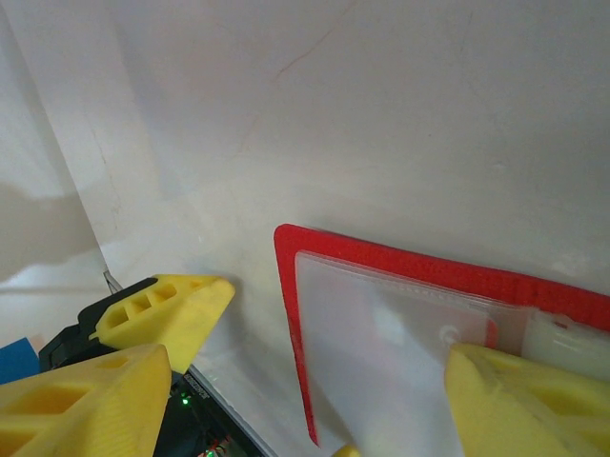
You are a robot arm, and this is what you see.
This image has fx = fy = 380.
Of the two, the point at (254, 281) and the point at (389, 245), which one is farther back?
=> the point at (254, 281)
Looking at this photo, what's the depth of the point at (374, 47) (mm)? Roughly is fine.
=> 86 millimeters
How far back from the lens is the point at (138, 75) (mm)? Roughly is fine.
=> 195 millimeters
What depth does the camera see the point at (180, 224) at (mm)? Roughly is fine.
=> 232 millimeters
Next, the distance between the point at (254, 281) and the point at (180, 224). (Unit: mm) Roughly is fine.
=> 77 millimeters
